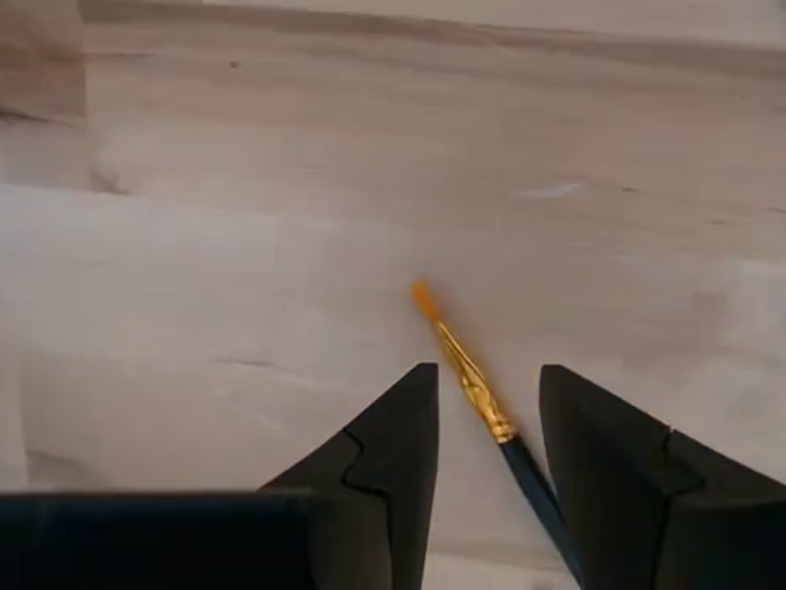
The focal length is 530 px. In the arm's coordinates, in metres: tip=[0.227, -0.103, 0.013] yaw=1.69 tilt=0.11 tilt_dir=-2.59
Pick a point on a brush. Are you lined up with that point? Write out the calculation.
Brush: at (480, 392)
Spot straight below the gripper: (488, 350)
Offset right in the image ≈ -0.001 m
Offset up in the image ≈ -0.011 m
Image right, in the arm's axes = (cos(yaw), sin(yaw)) = (cos(1.69), sin(1.69)) = (-0.119, 0.993)
Image up, in the arm's axes = (-sin(yaw), cos(yaw)) = (-0.993, -0.119)
Move = offset right * image right + offset up * image up = -0.001 * (-0.119, 0.993) + (-0.011) * (-0.993, -0.119) = (0.011, 0.000) m
New position = tip + move = (0.227, -0.103) + (0.011, 0.000) = (0.238, -0.103) m
Distance to move = sqrt(0.011^2 + 0.000^2) = 0.011 m
Lined up (within 0.02 m)? 0.011 < 0.02, so yes
